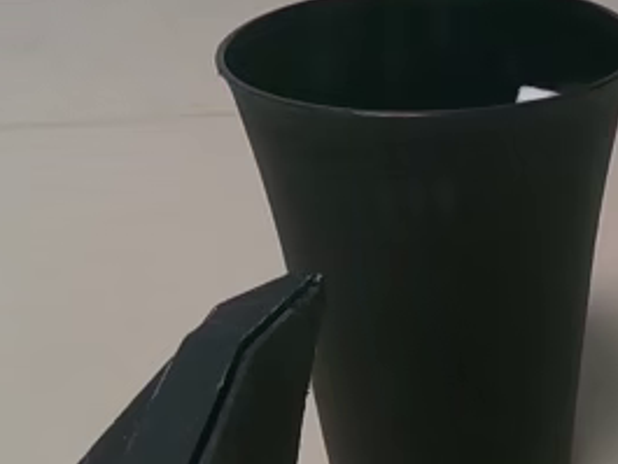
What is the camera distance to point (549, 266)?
0.588ft

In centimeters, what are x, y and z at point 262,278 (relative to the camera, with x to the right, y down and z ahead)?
(-1.6, 1.7, 34.7)

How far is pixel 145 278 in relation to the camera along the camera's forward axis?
1.169ft

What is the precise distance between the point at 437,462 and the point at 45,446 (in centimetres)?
12.8

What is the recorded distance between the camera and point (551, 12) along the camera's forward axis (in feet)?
0.689

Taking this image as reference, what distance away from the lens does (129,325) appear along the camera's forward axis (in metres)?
0.330

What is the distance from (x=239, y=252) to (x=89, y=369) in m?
0.079

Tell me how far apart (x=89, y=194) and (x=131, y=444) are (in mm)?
347

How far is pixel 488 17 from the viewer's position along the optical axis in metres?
0.219

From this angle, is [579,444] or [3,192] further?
[3,192]

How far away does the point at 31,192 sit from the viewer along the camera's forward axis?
1.429ft

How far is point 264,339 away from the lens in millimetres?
108

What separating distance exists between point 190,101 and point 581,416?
323 millimetres

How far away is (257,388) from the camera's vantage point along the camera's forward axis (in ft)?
0.342

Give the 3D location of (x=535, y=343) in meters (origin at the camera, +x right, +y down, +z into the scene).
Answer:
(0.048, 0.024, 0.190)

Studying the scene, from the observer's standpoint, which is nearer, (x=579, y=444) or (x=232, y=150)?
(x=579, y=444)
